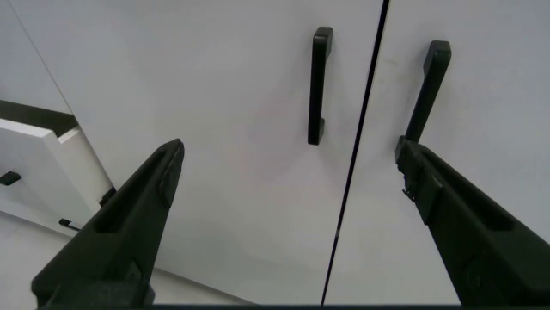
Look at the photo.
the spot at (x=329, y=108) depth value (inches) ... 10.4
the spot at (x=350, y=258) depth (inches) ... 16.1
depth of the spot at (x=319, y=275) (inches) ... 18.2
